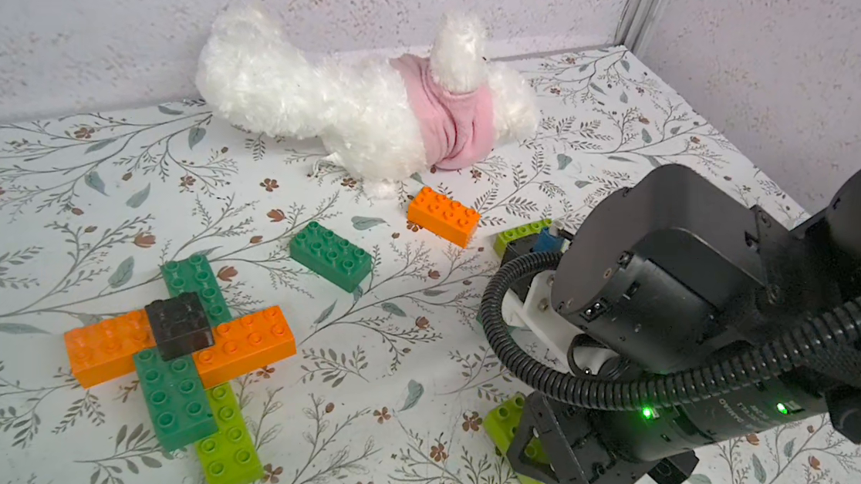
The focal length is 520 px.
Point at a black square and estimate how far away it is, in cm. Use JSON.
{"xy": [177, 314], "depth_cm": 34.2}
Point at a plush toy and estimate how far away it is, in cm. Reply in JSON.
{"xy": [403, 115], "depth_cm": 46.3}
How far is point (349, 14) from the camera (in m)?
0.607
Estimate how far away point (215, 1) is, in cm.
53.0
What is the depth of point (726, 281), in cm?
16.7
